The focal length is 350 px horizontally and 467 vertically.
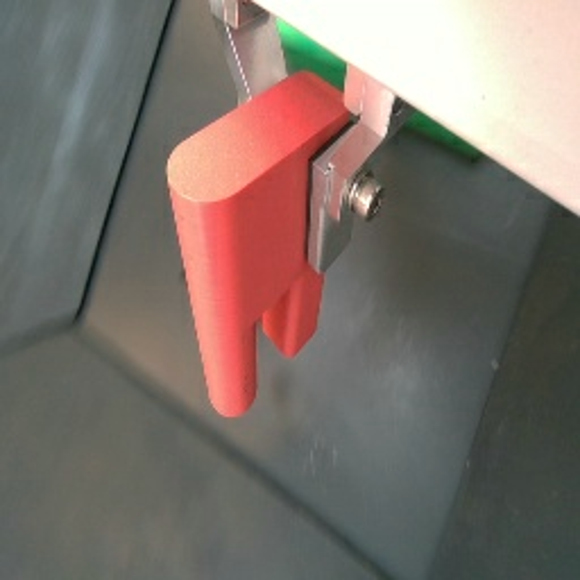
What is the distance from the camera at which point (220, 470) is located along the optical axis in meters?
0.381

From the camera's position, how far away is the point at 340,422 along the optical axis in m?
0.360

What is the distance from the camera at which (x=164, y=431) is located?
0.408 m

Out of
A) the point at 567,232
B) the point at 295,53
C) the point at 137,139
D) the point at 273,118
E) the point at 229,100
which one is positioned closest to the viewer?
the point at 273,118

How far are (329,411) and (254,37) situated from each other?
29.9 centimetres

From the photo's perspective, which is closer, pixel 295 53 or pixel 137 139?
pixel 295 53

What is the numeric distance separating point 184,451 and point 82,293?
0.246 m

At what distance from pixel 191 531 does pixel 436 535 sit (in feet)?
0.759

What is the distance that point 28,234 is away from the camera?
0.470 meters

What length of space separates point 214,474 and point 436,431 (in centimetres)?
22.8

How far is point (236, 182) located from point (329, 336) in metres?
0.286

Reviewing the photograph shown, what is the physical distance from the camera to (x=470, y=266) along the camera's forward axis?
0.329 m

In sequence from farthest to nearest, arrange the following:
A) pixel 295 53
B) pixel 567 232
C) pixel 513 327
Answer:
pixel 295 53 > pixel 513 327 > pixel 567 232

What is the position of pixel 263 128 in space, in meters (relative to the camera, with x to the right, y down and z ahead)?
(-0.006, -0.038, 0.110)

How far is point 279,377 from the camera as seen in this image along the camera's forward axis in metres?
0.388

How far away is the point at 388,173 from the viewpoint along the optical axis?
0.364 meters

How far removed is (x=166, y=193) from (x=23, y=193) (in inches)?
7.39

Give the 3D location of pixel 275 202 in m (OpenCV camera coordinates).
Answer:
(-0.002, -0.021, 0.111)

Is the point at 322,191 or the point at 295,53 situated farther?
the point at 295,53

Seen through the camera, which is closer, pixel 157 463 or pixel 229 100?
pixel 157 463

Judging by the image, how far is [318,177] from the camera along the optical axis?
4.42 inches

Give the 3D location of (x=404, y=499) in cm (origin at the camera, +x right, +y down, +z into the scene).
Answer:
(11.4, 14.9, 33.2)

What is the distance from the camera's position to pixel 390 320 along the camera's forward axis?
0.350 meters
